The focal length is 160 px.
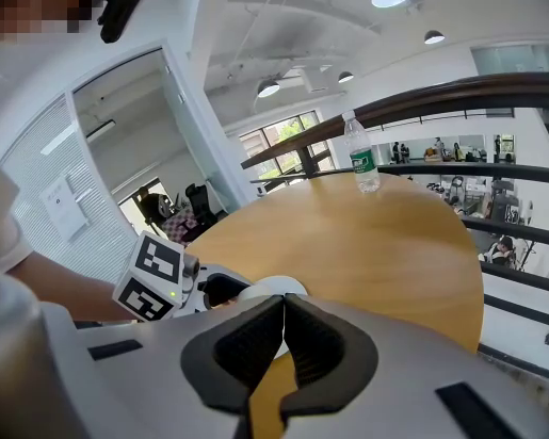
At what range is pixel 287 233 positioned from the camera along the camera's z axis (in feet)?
1.441

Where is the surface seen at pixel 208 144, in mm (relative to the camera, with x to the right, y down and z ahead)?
(-523, -583, 1160)

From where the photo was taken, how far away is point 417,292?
0.497 ft

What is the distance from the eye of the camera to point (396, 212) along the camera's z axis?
0.962ft

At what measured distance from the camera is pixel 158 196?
2587 mm

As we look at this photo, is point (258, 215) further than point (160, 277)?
Yes

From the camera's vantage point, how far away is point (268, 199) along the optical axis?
0.816 meters

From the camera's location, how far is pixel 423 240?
20.4cm

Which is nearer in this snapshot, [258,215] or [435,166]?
[435,166]

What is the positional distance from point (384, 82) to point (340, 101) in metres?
1.625

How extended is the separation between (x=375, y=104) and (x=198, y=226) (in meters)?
2.629

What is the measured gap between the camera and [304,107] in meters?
4.175

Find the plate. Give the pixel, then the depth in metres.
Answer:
[276,286], 0.284 metres

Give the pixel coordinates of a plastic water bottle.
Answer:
(360, 169)

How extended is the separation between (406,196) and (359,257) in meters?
0.217

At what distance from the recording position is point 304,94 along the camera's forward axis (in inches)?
155.12

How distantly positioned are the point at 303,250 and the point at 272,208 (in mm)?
351

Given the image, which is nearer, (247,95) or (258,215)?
(258,215)

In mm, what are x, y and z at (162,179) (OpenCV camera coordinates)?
(-2549, -891, 3262)
